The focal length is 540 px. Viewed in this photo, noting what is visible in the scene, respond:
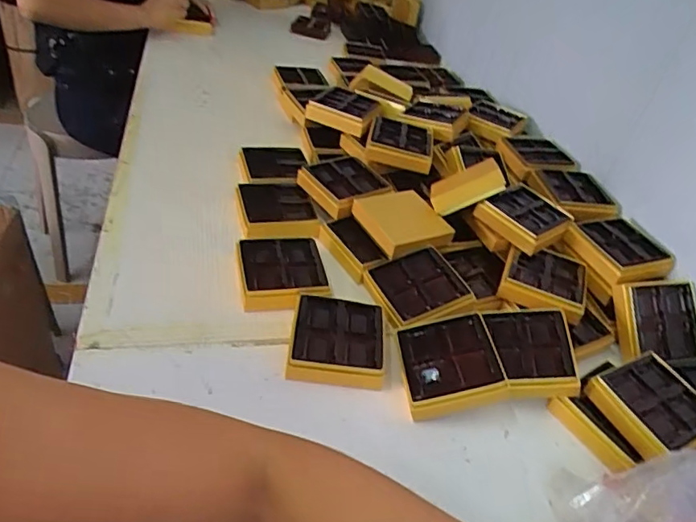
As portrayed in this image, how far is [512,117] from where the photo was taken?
3.332 feet

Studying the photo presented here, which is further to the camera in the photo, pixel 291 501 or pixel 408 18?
pixel 408 18

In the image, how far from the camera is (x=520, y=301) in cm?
63.8

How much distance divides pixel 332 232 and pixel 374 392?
236 mm

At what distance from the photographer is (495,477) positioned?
51.0cm

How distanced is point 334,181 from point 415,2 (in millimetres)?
1168

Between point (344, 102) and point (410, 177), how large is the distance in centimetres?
19.1

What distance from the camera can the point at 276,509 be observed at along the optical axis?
34.9 centimetres

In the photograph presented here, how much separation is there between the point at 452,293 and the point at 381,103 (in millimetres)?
438

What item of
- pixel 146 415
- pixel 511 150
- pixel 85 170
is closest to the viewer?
pixel 146 415

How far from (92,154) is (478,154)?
1.151m

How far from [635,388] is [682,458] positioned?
120mm

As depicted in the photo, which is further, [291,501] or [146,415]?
[291,501]

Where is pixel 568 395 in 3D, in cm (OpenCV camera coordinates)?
(22.7, 13.8, 54.3)

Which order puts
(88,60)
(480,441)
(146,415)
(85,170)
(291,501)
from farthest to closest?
(85,170), (88,60), (480,441), (291,501), (146,415)

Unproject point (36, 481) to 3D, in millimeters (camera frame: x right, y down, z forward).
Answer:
(-139, 99, 253)

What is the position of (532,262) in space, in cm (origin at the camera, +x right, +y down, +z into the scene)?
(23.7, 0.2, 67.5)

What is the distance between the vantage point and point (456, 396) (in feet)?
1.697

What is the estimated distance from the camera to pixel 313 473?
35.7 centimetres

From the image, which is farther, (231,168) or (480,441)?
(231,168)

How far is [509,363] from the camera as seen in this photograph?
0.579 meters

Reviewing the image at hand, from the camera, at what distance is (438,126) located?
88.3cm

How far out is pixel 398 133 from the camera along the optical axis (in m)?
0.829
